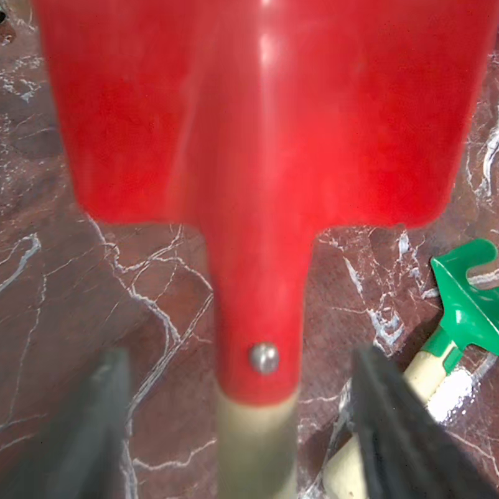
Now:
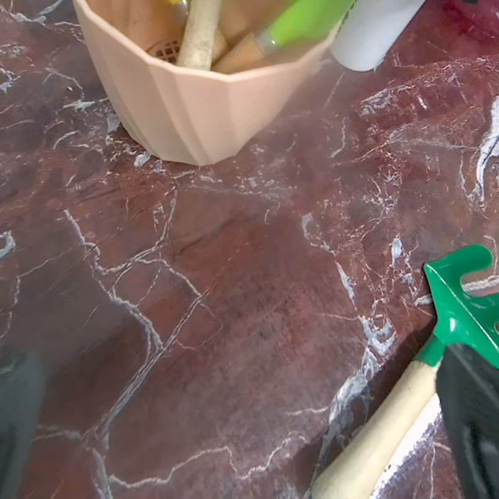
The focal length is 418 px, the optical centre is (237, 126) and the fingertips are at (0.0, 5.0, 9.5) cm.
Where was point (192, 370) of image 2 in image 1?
[208, 361]
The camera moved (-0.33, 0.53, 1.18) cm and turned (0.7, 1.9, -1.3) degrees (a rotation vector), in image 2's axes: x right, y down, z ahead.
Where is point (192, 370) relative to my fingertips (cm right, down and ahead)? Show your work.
Match in image 1: (208, 361)
Lens distortion: small
Without the rotation = (208, 361) rotated by (-0.7, -1.9, 1.3) degrees = (188, 368)
Shift in x = 188 − 192 = -4 px, too small to triangulate
Depth by eye ≈ 22.9 cm
Right of the camera ≈ -2.5 cm
Down from the camera ≈ 12.5 cm
From the fingertips = (right, down, depth) − fingertips = (-2.5, 12.5, 22.9) − (0.0, 5.0, 9.5) = (-2.5, 7.5, 13.4) cm
Between the fingers? no
